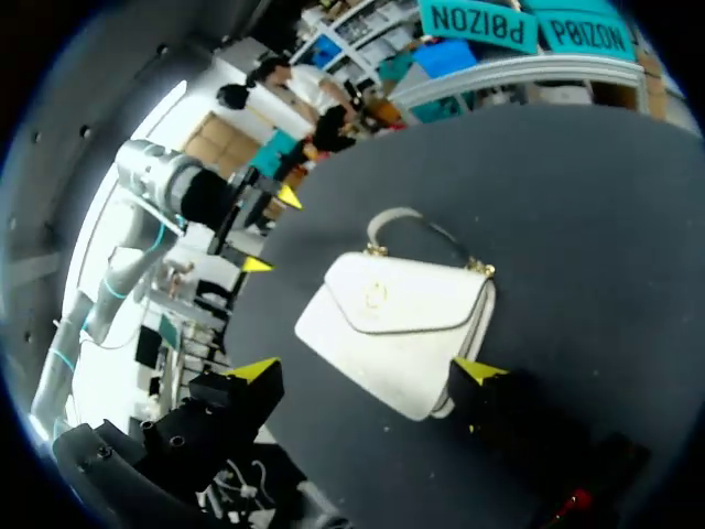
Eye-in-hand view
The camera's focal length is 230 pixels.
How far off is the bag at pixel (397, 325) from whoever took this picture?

8 in

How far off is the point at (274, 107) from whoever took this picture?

105 in

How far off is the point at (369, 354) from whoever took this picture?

8 in

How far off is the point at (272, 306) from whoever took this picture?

19 in

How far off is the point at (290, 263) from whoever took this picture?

20 in

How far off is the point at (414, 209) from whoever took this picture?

13 in

